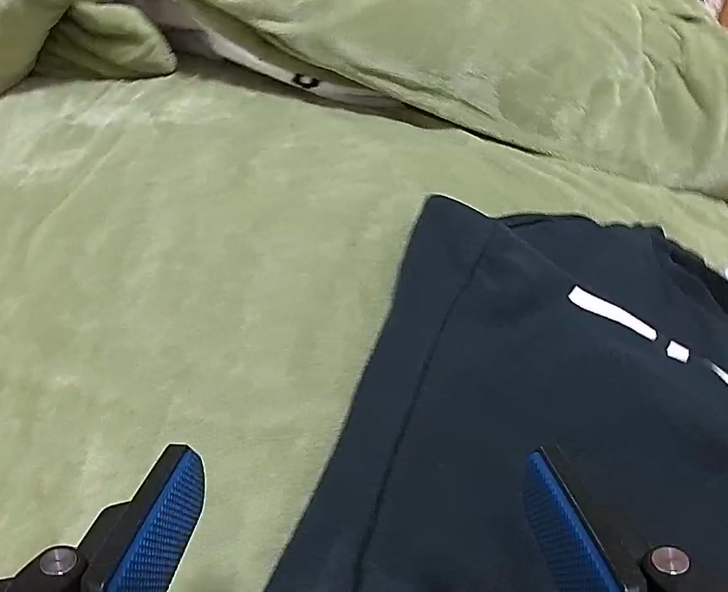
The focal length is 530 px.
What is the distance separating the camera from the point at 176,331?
26.6 cm

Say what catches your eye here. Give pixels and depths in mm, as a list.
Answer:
- black T-shirt (658,450): 227 mm
- green bed cover (24,302): 266 mm

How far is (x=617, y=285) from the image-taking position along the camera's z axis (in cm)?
31.2

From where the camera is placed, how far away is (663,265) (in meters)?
0.337

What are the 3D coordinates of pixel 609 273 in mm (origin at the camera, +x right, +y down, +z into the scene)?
(159, -15, 320)

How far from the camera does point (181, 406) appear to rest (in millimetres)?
235

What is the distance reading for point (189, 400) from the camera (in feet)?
0.780

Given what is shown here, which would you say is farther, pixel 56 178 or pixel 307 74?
pixel 307 74

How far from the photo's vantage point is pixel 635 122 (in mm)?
446

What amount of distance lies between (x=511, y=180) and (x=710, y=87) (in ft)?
0.889

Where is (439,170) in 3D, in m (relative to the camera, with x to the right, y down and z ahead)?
(0.059, -0.099, 0.408)

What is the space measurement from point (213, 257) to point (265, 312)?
0.055m

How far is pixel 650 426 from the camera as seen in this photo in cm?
23.5

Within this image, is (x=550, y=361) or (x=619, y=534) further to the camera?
(x=550, y=361)

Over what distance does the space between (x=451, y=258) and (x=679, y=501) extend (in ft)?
0.586

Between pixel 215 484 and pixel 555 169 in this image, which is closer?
pixel 215 484

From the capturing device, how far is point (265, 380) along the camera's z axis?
0.251 metres

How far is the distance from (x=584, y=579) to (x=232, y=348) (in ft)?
0.706
